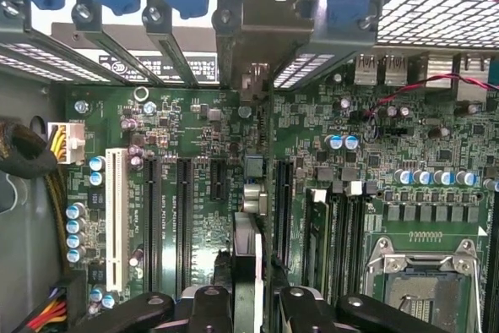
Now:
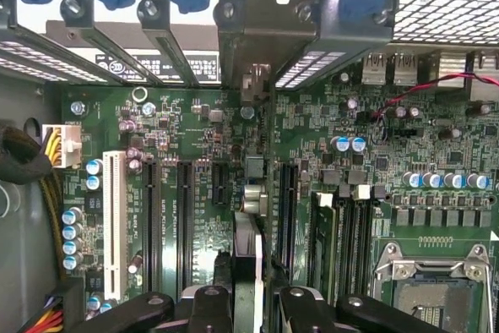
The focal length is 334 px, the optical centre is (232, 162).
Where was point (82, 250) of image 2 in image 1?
[85, 244]
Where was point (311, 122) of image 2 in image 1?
[305, 121]
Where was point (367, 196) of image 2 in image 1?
[359, 192]
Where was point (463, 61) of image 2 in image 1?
[449, 63]
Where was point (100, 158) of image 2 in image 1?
[103, 155]
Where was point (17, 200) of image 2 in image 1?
[24, 194]
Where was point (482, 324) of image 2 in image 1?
[470, 317]
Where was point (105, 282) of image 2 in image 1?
[107, 274]
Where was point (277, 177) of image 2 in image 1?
[275, 175]
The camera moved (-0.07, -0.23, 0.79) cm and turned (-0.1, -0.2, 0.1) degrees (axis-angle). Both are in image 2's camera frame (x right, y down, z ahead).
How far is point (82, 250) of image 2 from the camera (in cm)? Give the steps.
Match in image 1: (85, 244)
Lens distortion: small
Without the rotation = (85, 244) rotated by (0.1, 0.2, -0.1) degrees = (87, 244)
Disparity in y = 244 - 250 = -6 px, too small to triangulate
Estimated depth ≈ 20.0 cm
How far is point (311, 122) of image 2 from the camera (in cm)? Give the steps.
Match in image 1: (305, 121)
Lens distortion: small
Without the rotation = (305, 121) rotated by (0.1, 0.2, -0.1) degrees = (306, 120)
Disparity in x = 306 - 311 = -5 px, too small to triangulate
Estimated depth ≈ 20.0 cm
